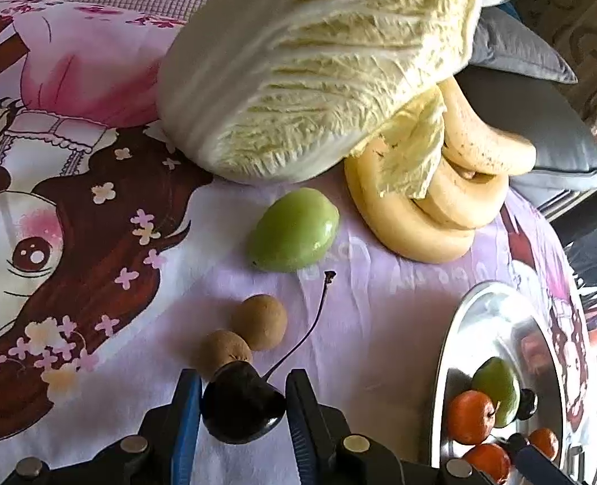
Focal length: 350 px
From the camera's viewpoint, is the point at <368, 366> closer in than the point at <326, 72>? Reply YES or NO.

NO

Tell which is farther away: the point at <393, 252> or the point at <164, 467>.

The point at <393, 252>

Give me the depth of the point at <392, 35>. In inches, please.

Around 4.2 inches

